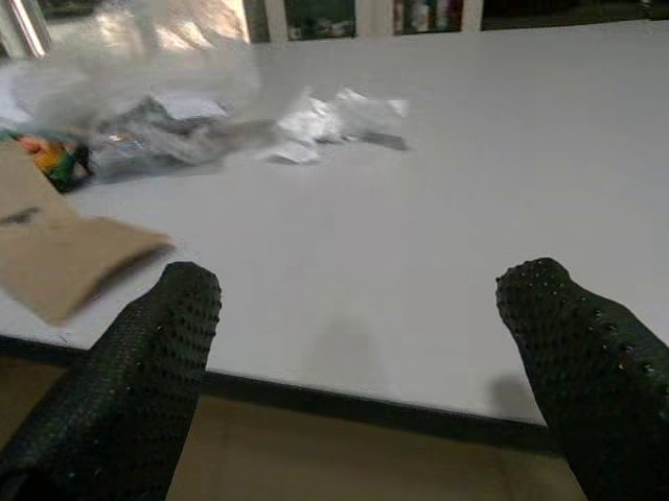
Q1. Camera-to-white wrappers at x=335, y=117 range? I need it in cm.
A1. Approx. 31.7 cm.

Q2. From this vantage point, how far off is the spot at x=549, y=262? I need it in cm.
A2. Approx. 9.1 cm.

Q3. Identify whichever of the spot at x=208, y=129 and the spot at x=20, y=286 lies farther from the camera.
A3. The spot at x=208, y=129.

Q4. Along the viewing direction, how far away is the spot at x=59, y=317? I need it in cm.
A4. Approx. 17.8 cm.

Q5. Checking: how far is the white wrappers at x=335, y=117 from the spot at x=294, y=145? I need it in cm.
A5. Approx. 4.3 cm.

